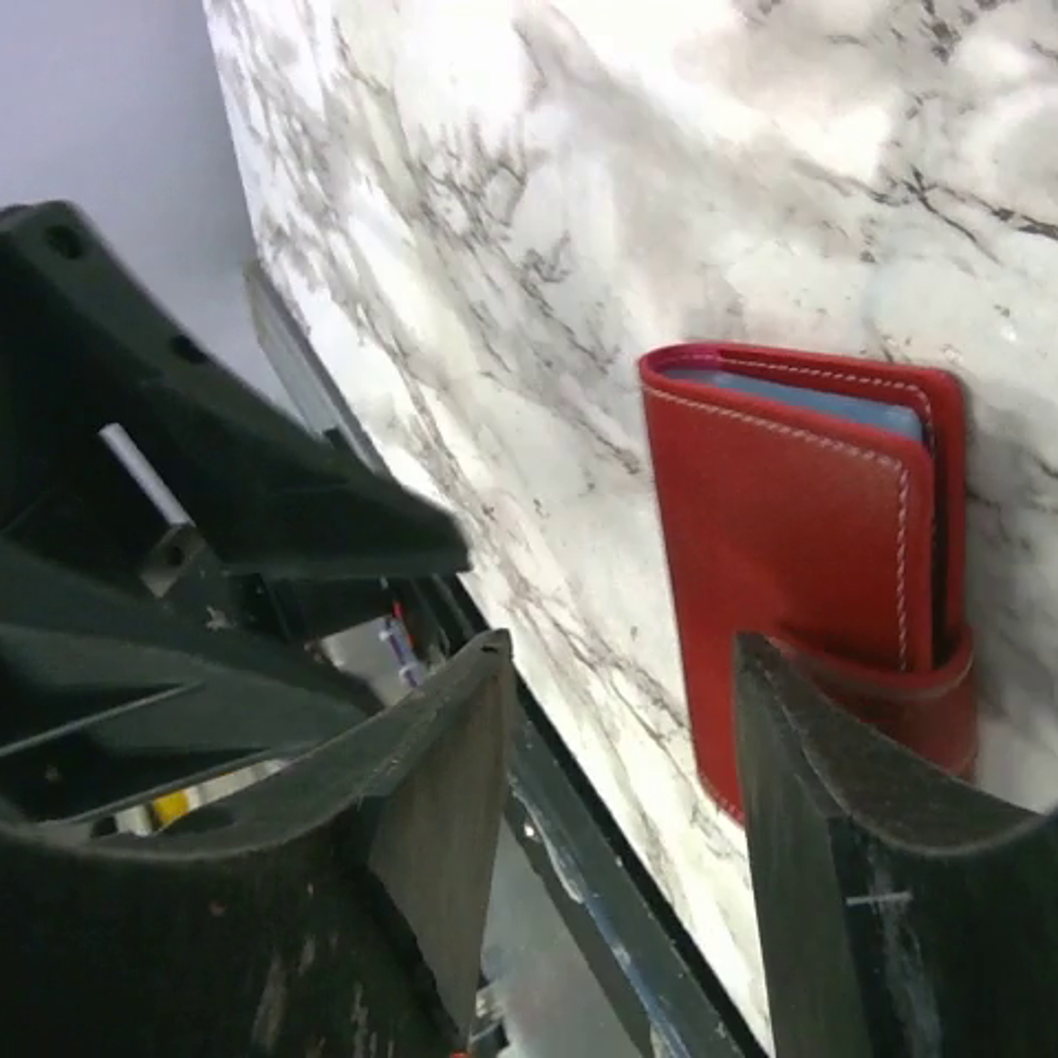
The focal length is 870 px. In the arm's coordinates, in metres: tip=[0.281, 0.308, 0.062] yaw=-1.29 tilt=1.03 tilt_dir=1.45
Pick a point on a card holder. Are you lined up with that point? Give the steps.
Card holder: at (812, 519)
Where the gripper would land if it went straight down: (746, 597)
Gap right in the picture ≈ 0.015 m
Gap up in the picture ≈ 0.024 m
Picture right, in the arm's axes = (cos(yaw), sin(yaw)) = (cos(-1.29), sin(-1.29)) = (0.277, -0.961)
Picture up, in the arm's axes = (-sin(yaw), cos(yaw)) = (0.961, 0.277)
Move = gap right × picture right + gap up × picture up = 0.015 × (0.277, -0.961) + 0.024 × (0.961, 0.277) = (0.027, -0.008) m
New position = tip + move = (0.281, 0.308) + (0.027, -0.008) = (0.308, 0.300) m
Length of the move = √(0.027² + (-0.008)²) = 0.028 m
Lined up (within 0.02 m)? 0.028 ≥ 0.02, so no
